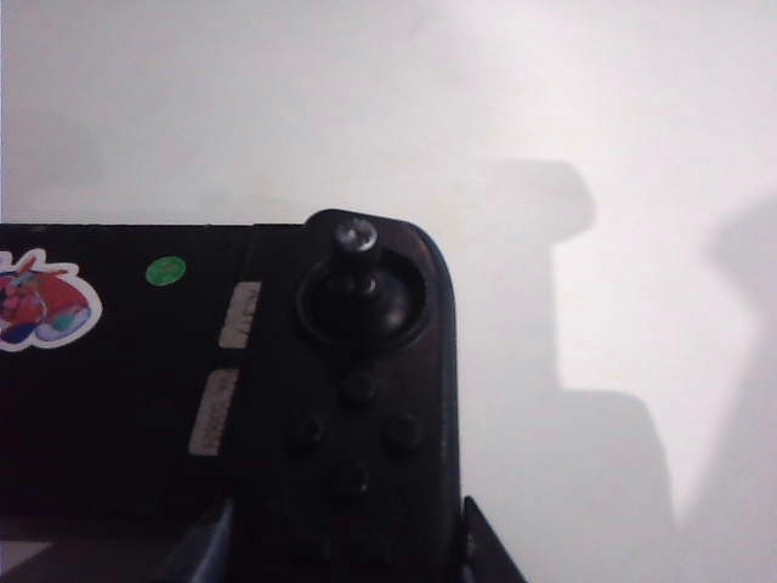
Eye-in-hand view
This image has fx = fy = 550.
Suppose I mirror this picture across its horizontal axis. Would the remote control then appear on the right or left? Left
Is the remote control neither left of the centre nor in the exact middle of the photo? No
